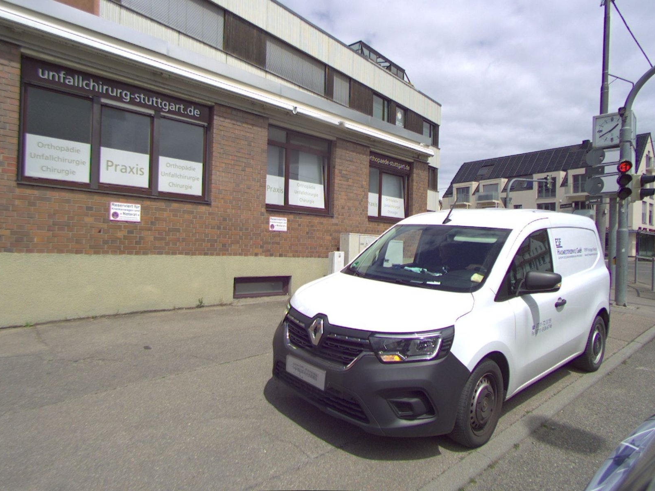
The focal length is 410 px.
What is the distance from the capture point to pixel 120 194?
6.44 metres

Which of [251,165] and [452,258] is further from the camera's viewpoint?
[251,165]

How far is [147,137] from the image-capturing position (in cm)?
691

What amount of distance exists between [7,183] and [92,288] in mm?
1829

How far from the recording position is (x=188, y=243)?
23.9 ft

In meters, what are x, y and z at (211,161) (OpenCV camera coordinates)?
(-2.22, -1.54, 7.64)

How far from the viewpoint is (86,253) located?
20.1 ft

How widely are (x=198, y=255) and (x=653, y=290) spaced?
41.1 ft

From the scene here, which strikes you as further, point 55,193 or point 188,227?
point 188,227

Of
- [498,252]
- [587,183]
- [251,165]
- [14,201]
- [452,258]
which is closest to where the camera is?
[498,252]

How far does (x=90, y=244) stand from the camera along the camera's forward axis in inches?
242

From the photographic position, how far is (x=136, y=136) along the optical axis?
6.76m

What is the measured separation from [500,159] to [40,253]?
58.2 m

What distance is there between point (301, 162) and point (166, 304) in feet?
14.8

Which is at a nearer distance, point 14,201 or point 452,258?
point 452,258

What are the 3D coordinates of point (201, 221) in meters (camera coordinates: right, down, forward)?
(-2.33, -0.43, 7.41)

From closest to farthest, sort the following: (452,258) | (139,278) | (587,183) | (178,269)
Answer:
1. (452,258)
2. (139,278)
3. (178,269)
4. (587,183)

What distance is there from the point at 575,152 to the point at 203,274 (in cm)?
5245

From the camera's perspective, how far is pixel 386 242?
453 centimetres

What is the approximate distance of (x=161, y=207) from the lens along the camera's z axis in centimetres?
692

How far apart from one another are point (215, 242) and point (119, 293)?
6.25 ft

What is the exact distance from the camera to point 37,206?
223 inches

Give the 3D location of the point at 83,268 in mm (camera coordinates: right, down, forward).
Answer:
(-3763, 337, 6104)
